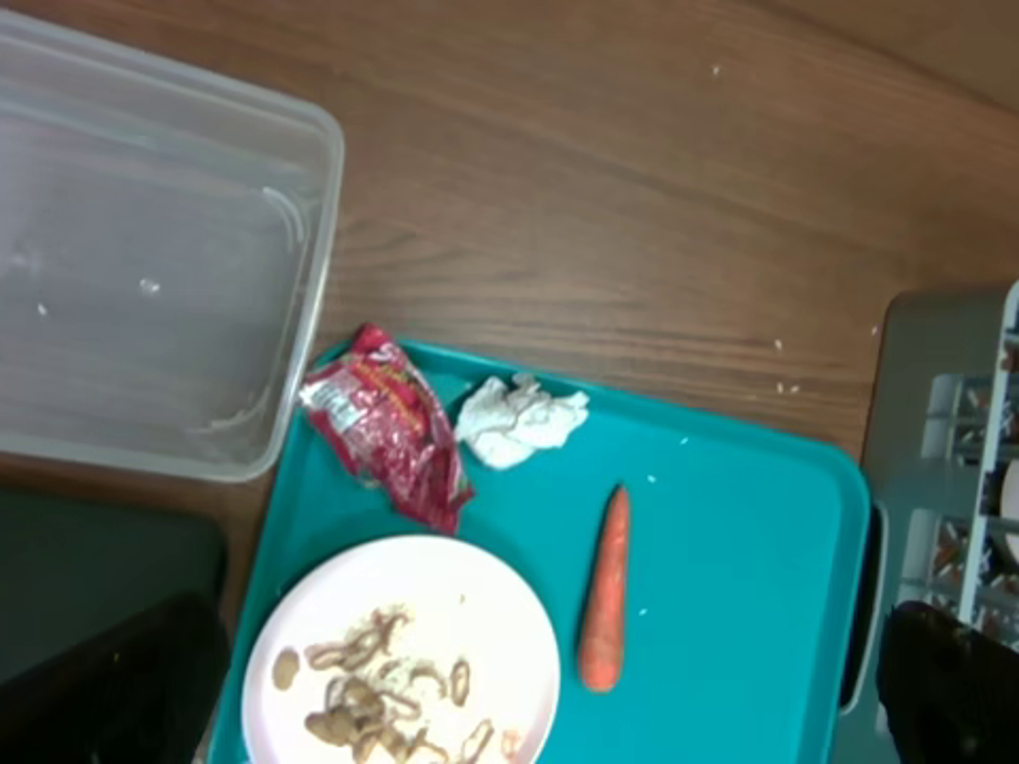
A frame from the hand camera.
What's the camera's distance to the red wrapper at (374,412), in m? It's 0.41 m away.
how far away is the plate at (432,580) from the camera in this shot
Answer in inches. Around 17 in.
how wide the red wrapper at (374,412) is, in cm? Somewhere near 7 cm.
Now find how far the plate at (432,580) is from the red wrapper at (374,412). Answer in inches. Roughly 4 in.
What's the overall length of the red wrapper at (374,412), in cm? 12 cm or so.
